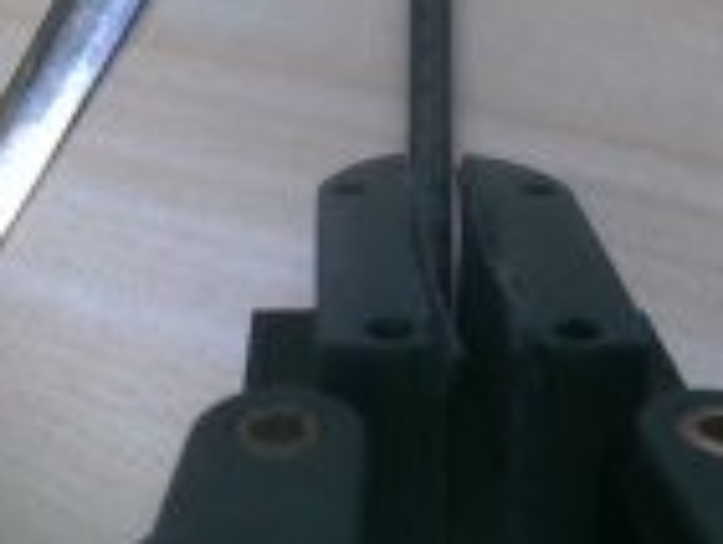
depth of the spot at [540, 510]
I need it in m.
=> 0.076
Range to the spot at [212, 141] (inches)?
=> 4.9
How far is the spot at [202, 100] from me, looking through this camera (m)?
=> 0.125
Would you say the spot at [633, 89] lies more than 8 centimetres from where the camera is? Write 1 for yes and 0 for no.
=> 1
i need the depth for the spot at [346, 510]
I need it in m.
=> 0.062
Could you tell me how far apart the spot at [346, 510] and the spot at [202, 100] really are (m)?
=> 0.073
